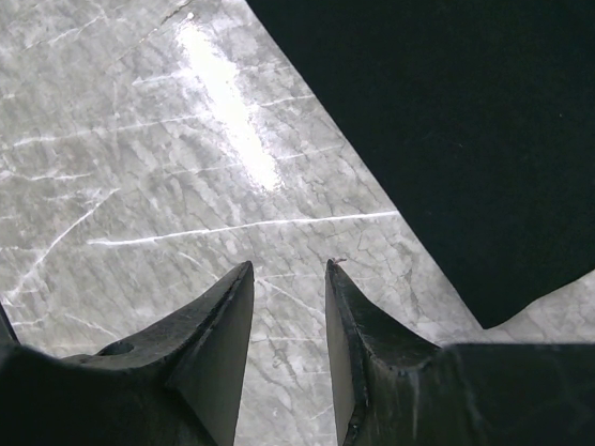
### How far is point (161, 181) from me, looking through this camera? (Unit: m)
0.286 metres.

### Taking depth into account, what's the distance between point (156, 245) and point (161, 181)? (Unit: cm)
4.4 centimetres.

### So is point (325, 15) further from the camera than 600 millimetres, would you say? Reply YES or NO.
NO.

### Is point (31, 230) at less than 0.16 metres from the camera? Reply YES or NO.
NO.

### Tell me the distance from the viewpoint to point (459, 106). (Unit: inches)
8.9 inches.

